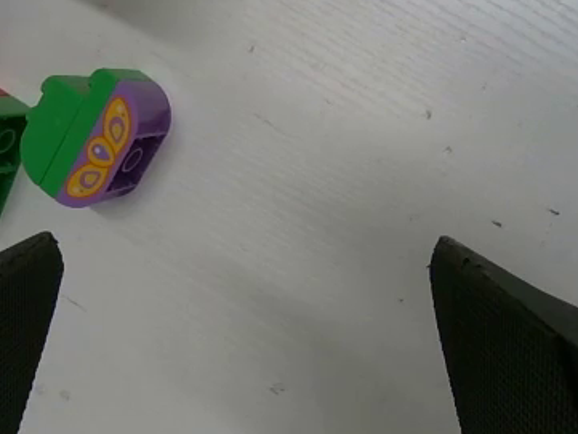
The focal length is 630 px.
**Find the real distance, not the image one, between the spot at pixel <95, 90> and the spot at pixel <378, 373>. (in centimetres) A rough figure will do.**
18 centimetres

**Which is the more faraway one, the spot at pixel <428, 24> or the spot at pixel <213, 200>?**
the spot at pixel <213, 200>

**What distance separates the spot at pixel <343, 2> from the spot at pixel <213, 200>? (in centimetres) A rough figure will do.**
11 centimetres

